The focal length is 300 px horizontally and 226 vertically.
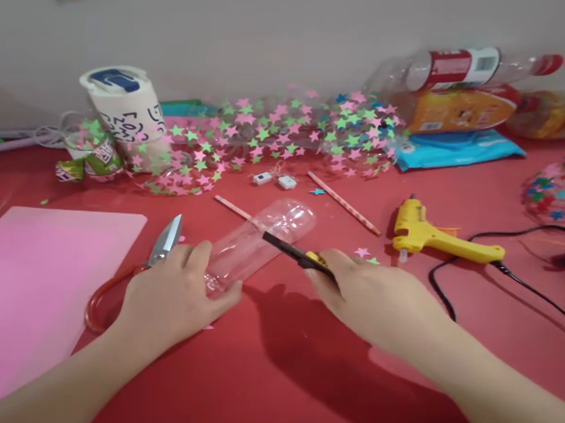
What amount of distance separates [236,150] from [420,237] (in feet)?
1.113

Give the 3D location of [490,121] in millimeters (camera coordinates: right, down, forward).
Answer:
(313, -179, 553)

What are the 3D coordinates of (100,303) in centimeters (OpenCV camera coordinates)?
(-20.2, 13.5, 29.9)

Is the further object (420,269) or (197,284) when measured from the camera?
(420,269)

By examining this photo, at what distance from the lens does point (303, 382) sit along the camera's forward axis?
26.4 centimetres

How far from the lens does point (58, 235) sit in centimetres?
37.6

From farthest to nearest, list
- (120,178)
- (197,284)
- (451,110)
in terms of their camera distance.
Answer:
(451,110) > (120,178) > (197,284)

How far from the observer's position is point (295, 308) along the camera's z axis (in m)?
0.318

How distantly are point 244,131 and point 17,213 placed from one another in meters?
0.404

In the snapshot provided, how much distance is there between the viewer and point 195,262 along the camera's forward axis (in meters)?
0.270

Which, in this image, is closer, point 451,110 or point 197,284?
point 197,284

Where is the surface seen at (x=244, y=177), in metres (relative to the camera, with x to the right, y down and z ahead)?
(-0.064, -0.070, 0.494)

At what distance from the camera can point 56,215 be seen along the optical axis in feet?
1.334

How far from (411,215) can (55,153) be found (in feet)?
2.038

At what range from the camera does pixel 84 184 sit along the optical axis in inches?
18.11

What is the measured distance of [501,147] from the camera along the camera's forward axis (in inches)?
22.01

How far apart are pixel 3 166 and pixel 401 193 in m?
0.678

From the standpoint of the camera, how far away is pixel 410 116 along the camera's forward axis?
0.526 m

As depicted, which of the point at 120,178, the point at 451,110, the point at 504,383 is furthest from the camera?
the point at 451,110

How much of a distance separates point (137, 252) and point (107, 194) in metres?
0.165

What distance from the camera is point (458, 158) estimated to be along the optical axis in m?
0.537

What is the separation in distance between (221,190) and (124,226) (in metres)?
0.161
